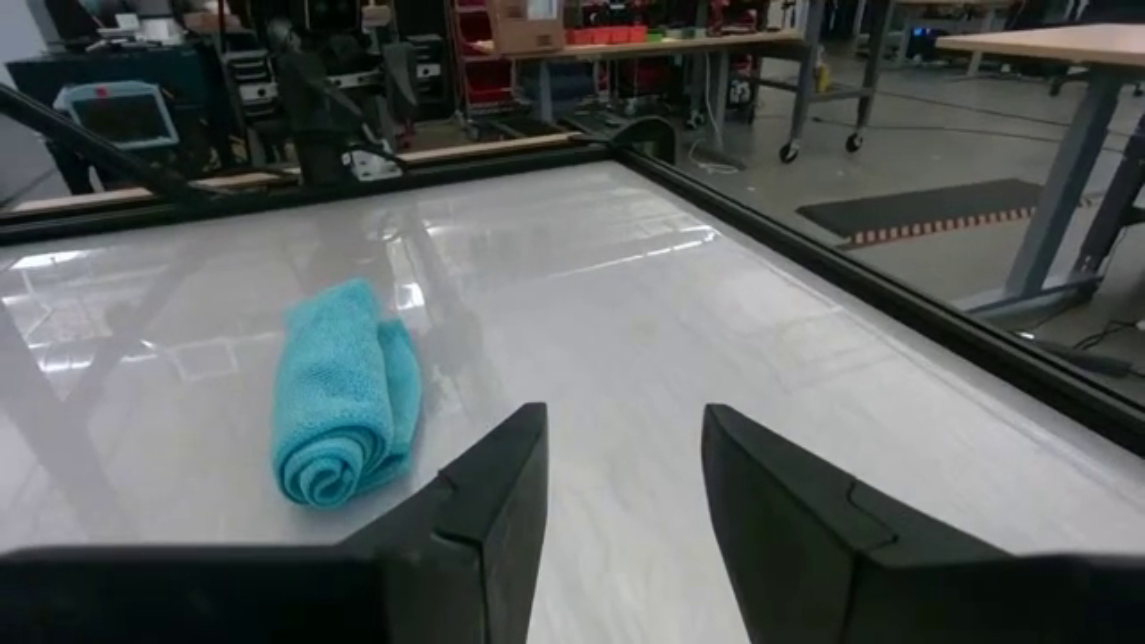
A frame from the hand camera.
Q1. 200 mm wide hole, the towel at 347,381 pass or not
Reply YES or NO.
A1. YES

